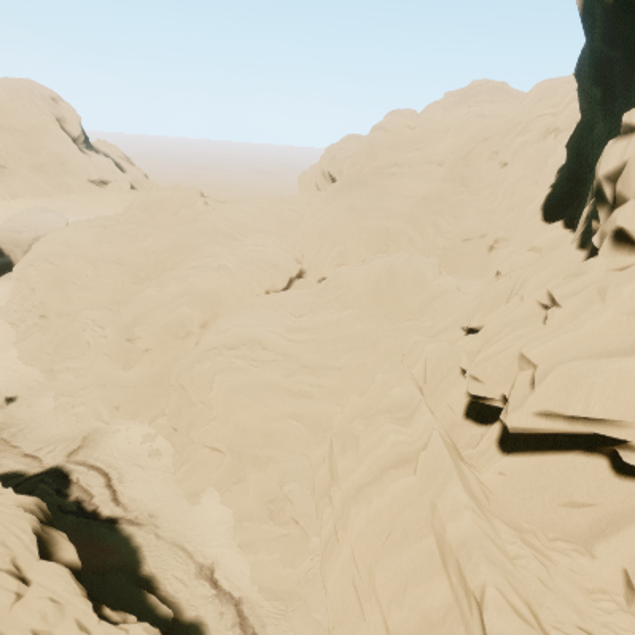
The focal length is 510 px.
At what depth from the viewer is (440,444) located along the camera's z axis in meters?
9.78

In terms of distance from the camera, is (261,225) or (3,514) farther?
(261,225)

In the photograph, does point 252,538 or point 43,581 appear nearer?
point 43,581

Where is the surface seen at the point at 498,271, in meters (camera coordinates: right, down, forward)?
(5.94, -1.53, 16.04)

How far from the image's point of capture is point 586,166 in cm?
1478

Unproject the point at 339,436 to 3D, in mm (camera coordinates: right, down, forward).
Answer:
(612, 2942, 12856)

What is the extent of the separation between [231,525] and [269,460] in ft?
14.5

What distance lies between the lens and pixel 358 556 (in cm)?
1121

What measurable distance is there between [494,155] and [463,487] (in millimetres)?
38514

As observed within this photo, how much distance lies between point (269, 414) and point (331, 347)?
5.50 m

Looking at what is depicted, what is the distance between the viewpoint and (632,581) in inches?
323

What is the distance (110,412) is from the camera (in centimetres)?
4115

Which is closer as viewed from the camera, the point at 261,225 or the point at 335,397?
the point at 335,397

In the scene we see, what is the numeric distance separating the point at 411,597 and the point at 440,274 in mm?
25976

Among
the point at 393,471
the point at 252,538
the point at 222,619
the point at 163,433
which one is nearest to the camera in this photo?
the point at 393,471

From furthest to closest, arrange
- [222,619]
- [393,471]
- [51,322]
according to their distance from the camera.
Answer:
[51,322] → [222,619] → [393,471]

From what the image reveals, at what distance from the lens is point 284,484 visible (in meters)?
27.9

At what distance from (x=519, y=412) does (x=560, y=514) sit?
2.50 meters

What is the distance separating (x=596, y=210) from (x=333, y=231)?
30.9 metres

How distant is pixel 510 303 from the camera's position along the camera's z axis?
11.8m

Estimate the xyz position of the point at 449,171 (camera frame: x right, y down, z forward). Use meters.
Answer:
(11.45, -12.64, 42.30)

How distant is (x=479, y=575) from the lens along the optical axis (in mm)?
7770

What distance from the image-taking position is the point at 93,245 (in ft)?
163
